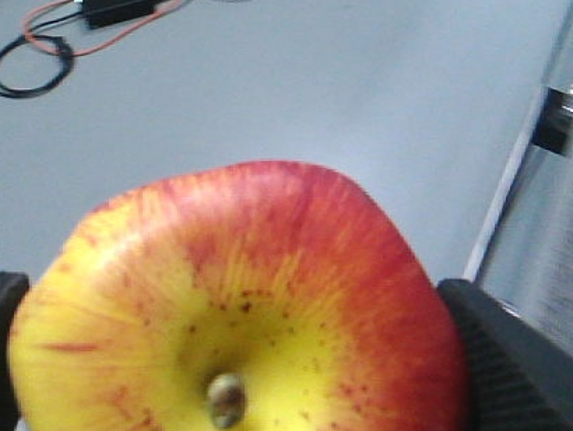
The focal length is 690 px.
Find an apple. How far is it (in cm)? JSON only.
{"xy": [235, 339], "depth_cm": 9.8}
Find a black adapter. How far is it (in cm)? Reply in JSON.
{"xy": [123, 0], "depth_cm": 168.2}
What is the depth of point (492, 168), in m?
1.452
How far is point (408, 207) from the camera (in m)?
1.384
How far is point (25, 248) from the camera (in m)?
1.301
